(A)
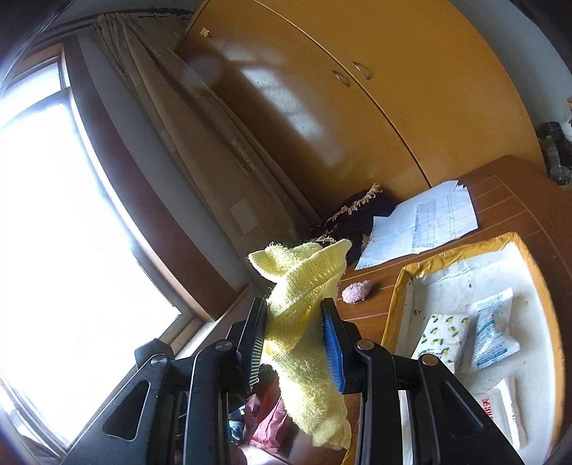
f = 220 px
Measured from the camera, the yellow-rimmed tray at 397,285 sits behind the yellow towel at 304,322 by 6 inches.
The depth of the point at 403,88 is 16 inches.
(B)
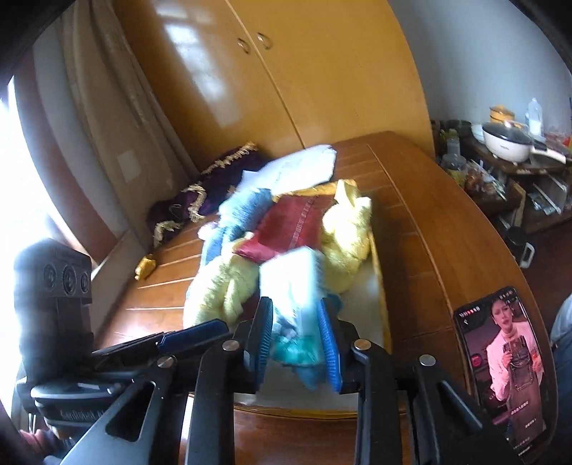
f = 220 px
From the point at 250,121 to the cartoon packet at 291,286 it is 25 inches.
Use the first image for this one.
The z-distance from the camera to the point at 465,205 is 14 inches.
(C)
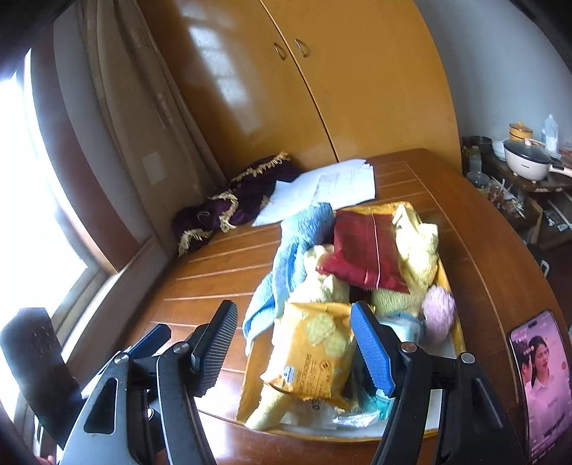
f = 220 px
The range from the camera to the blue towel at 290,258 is 10 inches.
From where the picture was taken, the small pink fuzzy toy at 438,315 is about 6 inches away.
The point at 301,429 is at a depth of 5 inches.
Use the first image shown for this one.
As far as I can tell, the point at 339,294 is 18 inches from the camera.
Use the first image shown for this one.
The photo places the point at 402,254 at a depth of 16 inches.
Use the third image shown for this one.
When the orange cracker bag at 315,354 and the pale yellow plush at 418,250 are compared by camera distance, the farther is the pale yellow plush.
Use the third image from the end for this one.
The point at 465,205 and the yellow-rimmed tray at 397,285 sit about 11 inches from each other.
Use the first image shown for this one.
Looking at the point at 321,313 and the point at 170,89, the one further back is the point at 170,89.
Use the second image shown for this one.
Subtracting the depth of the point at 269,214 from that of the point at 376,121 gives 12 inches.
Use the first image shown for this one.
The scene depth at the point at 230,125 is 25 inches.
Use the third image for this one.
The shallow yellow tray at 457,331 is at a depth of 5 inches.
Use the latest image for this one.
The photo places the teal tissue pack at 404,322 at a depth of 5 inches.
